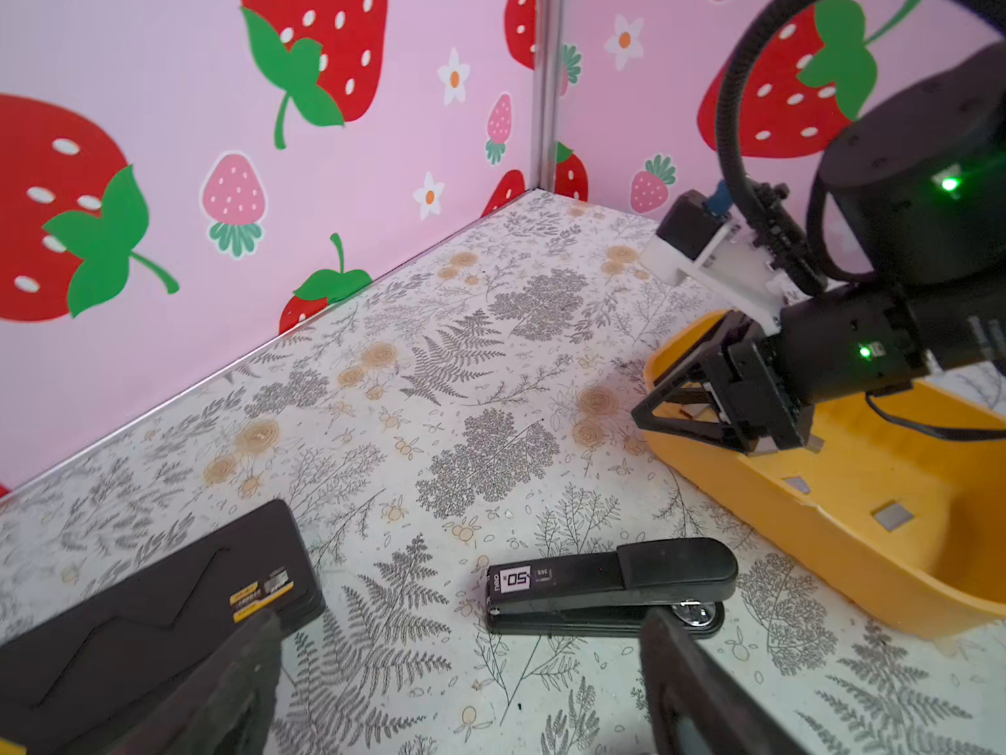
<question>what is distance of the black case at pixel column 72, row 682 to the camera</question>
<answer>262 millimeters.</answer>
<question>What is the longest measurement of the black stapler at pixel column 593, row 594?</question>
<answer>141 millimeters.</answer>
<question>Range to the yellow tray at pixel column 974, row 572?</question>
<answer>277 millimeters.</answer>
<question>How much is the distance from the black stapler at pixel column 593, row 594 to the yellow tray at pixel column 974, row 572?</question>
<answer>247 millimeters.</answer>
